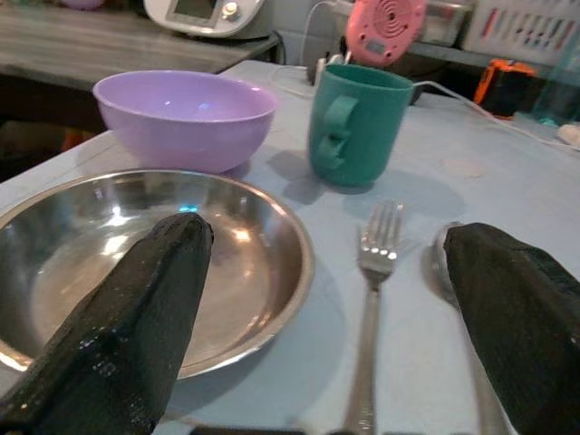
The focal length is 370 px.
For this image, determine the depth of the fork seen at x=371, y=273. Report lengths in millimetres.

~233 mm

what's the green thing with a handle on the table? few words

A green mug

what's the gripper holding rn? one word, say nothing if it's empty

Nothing

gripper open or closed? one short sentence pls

The gripper is open.

